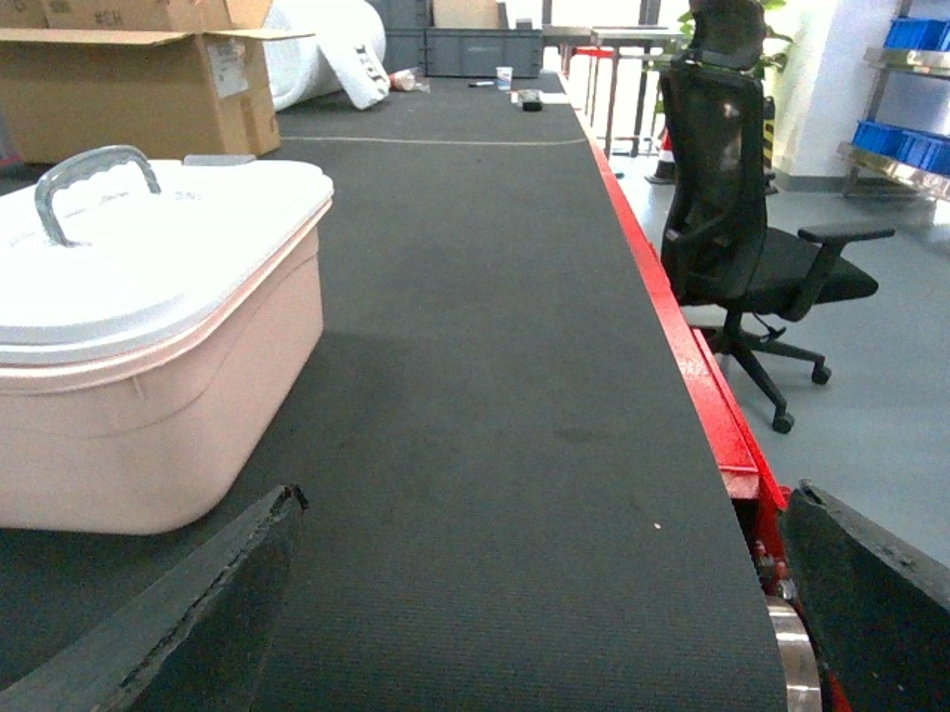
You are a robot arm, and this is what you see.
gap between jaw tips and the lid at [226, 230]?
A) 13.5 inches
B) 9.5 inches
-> A
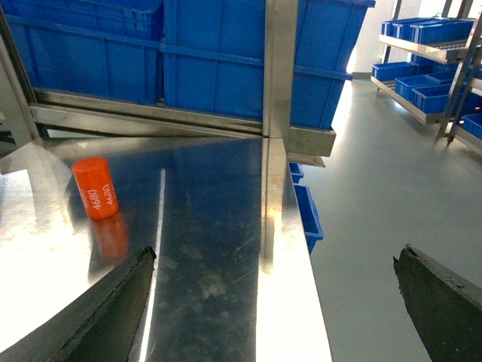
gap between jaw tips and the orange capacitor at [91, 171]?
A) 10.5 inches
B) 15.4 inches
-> B
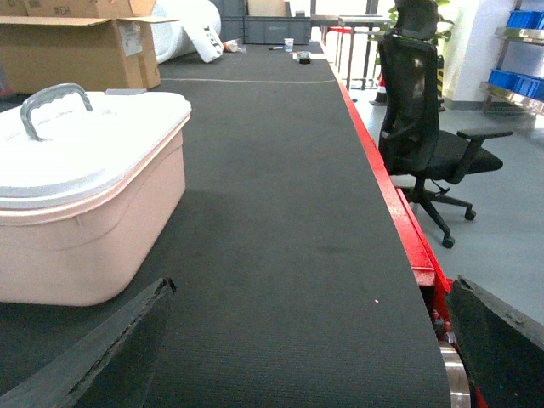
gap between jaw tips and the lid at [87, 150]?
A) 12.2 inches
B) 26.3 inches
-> A
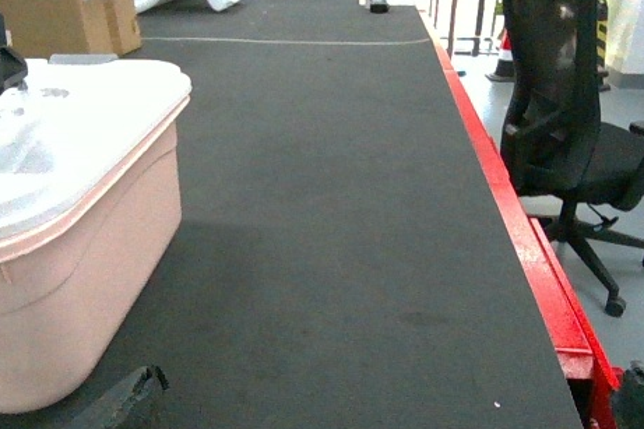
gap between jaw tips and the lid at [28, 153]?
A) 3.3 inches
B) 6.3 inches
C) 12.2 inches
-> C
